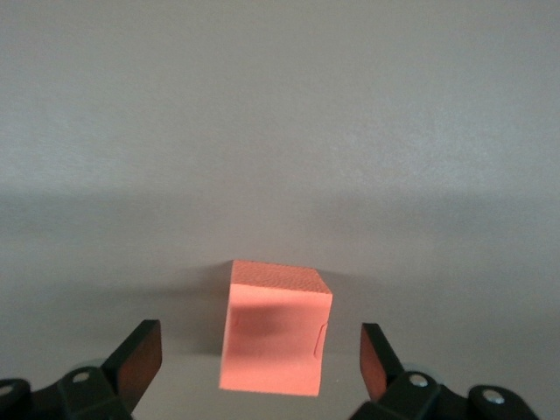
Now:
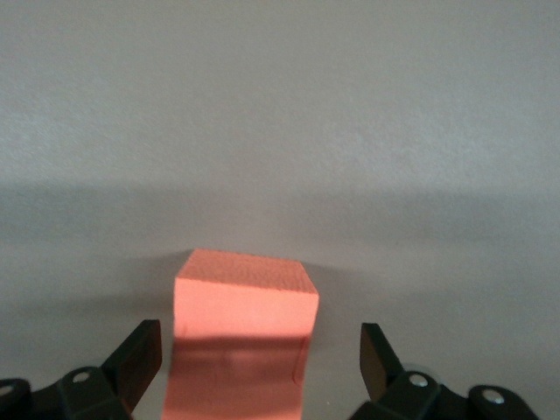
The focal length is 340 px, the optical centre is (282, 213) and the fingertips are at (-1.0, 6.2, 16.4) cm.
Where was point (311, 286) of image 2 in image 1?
[326, 288]
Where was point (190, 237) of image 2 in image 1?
[228, 248]
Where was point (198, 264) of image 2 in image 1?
[241, 273]
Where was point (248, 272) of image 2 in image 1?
[279, 278]
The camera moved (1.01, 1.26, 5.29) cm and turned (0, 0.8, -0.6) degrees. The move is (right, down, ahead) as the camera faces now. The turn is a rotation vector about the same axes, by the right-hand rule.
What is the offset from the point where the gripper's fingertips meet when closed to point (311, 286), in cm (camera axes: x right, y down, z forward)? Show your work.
Same point in image 1: (326, 288)
Lens distortion: small
Corrected for the turn = (326, 288) rotated by (0, -0.8, 0.6) degrees = (320, 288)
Shift in x = 320 - 311 = 9 px, too small to triangulate
Depth by eye ~ 14.7 cm
Right of the camera = (x - centre x) * depth / focal length = (311 - 282) * 14.7 / 340 = 1.3 cm
Down from the camera = (y - centre y) * depth / focal length = (286 - 213) * 14.7 / 340 = 3.2 cm
From the fingertips = (right, down, depth) - fingertips = (1.3, 3.2, 14.7) - (-1.0, 6.2, 16.4) = (2.3, -3.0, -1.7) cm
Between the fingers? no
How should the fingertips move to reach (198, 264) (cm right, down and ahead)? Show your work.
Same point in image 1: (241, 273)
Lens distortion: small
Corrected for the turn = (241, 273) rotated by (0, -0.8, 0.6) degrees = (236, 273)
Shift in x = 236 - 198 = 38 px
Pixels from centre = 236 - 282 = -46 px
Depth = (focal length * move right - pixels from centre * move ahead) / shift = (340 * 1.01 - (-46) * 5.29) / 38 = (343.4 - (-243.34)) / 38 = 586.74 / 38 = 15.4 cm
Right of the camera = (x - centre x) * depth / focal length = (198 - 282) * 15.4 / 340 = -3.8 cm
Down from the camera = (y - centre y) * depth / focal length = (264 - 213) * 15.4 / 340 = 2.3 cm
From the fingertips = (right, down, depth) - fingertips = (-3.8, 2.3, 15.4) - (-1.0, 6.2, 16.4) = (-2.8, -3.9, -1.0) cm
Between the fingers? no
